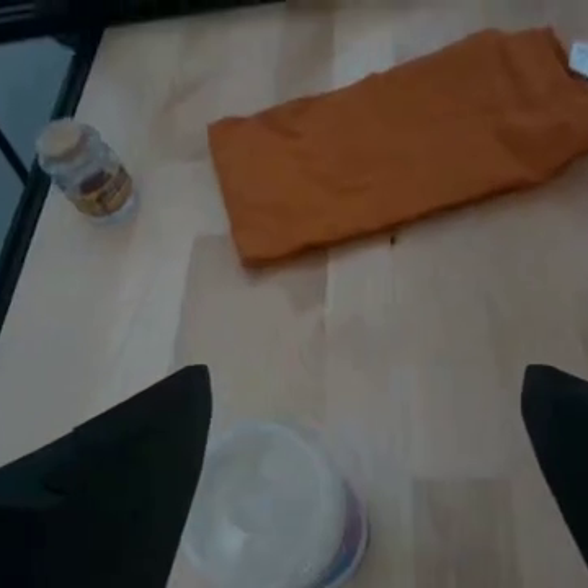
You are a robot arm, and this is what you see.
in-plane offset from the tool axis to the white-lidded jar @ [80, 164]: left 15 centimeters, then up 2 centimeters
the white-lidded jar @ [80, 164] distance to camera: 32 centimeters
